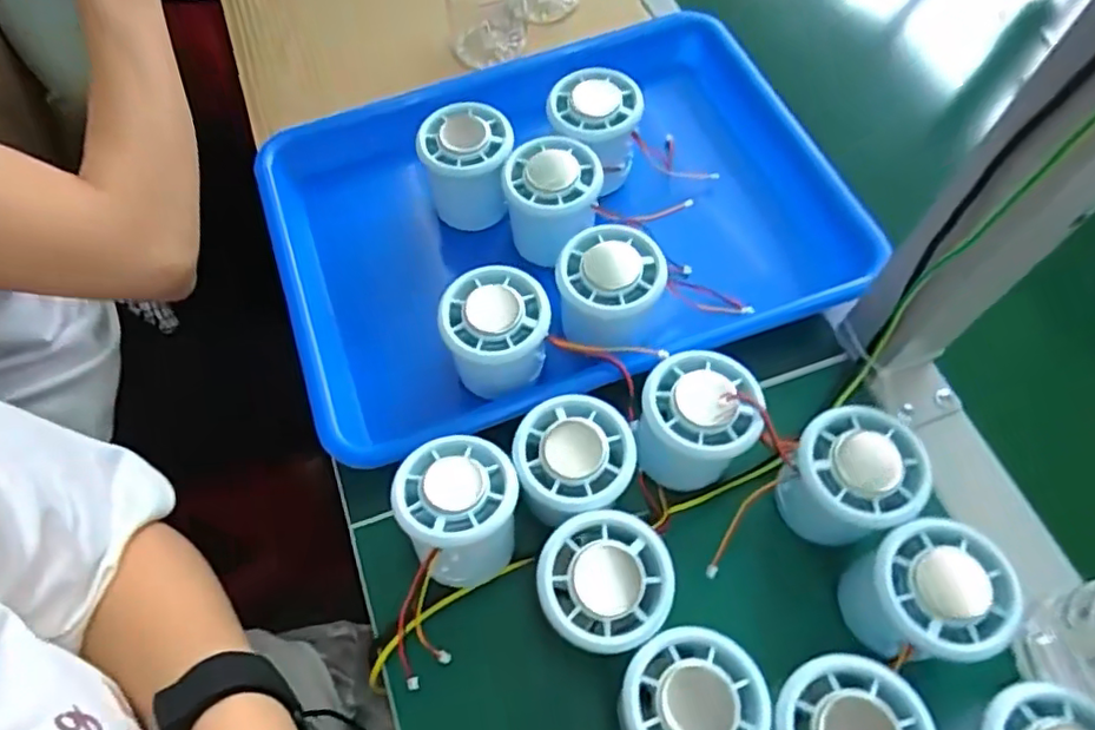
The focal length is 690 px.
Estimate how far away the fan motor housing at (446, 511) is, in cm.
33.2
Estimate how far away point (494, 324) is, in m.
0.347
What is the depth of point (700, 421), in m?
0.323
